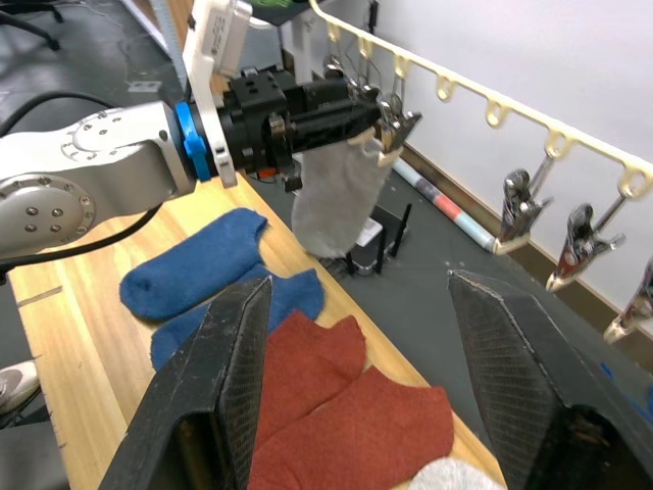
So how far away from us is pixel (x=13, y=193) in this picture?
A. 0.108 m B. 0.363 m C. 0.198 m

C. 0.198 m

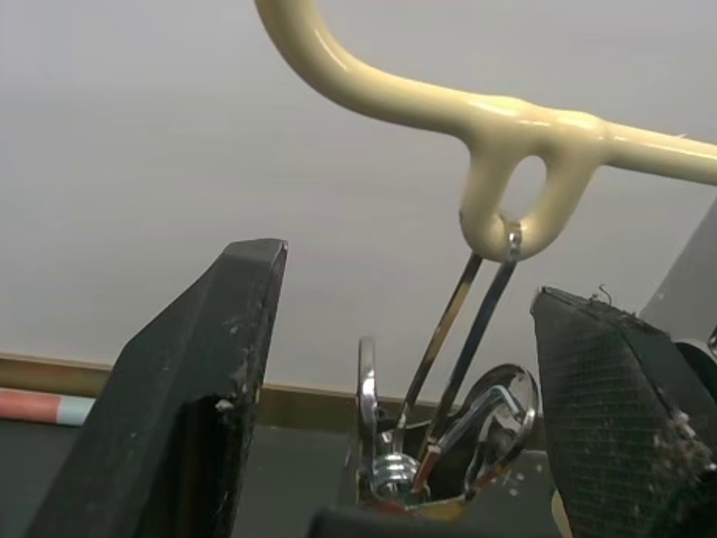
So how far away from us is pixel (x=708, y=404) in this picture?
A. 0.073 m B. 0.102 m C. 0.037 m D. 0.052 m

A. 0.073 m

